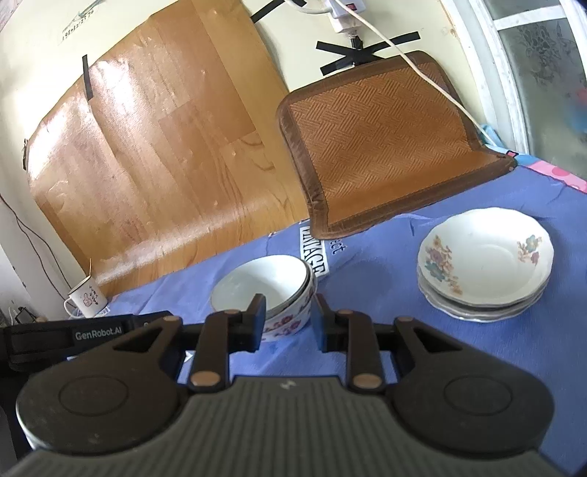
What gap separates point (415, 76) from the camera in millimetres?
406

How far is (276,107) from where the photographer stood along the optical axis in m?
0.479

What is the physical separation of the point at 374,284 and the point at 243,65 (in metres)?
0.447

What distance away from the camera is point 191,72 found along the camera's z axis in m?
0.445

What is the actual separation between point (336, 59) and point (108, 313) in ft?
2.358

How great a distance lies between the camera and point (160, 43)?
1.357ft

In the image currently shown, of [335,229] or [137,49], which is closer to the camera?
[335,229]

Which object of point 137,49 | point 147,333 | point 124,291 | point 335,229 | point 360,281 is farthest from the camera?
point 124,291

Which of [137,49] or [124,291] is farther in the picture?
[124,291]

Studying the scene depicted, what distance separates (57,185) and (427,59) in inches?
36.89

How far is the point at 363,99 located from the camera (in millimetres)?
435

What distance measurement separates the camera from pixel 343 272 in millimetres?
280

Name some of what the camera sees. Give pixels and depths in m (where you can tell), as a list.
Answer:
- white cable (418, 71)
- white mug (85, 297): 0.532 m
- brown woven mat (385, 147): 0.458 m

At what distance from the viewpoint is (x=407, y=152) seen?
453 mm

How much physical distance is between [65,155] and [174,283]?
0.465 metres

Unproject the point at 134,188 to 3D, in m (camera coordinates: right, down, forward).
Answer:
(-0.349, -0.109, 0.560)

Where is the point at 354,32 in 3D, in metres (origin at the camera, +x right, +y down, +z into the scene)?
(0.133, -0.387, 0.401)

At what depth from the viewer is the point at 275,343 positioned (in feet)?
0.773
